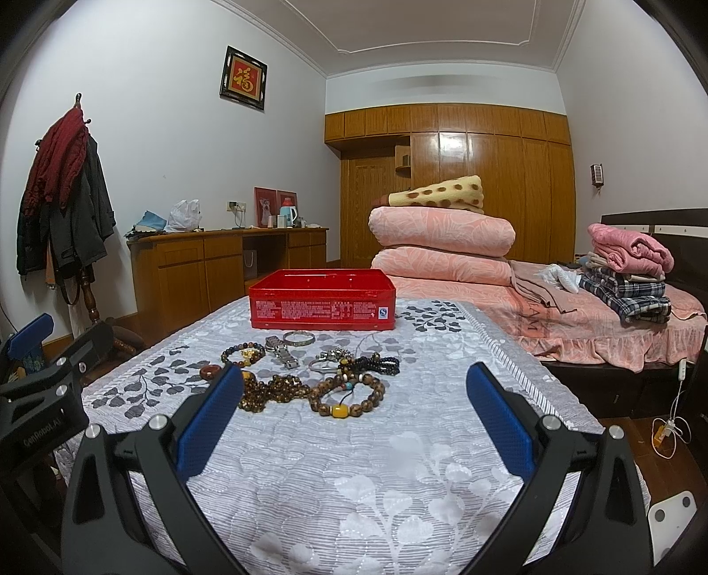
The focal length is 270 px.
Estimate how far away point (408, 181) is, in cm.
364.2
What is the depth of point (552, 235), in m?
2.772
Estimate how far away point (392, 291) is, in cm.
43.0
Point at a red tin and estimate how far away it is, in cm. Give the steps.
Position in the image: (322, 299)
Edge pixels: (249, 300), (395, 300)
Size in pixels = 395 - 249 = 146 px
True size ≈ 24.0 cm
Depth = focal length · true size / size in pixels = 270 · 24.0 / 146 = 44.4 cm
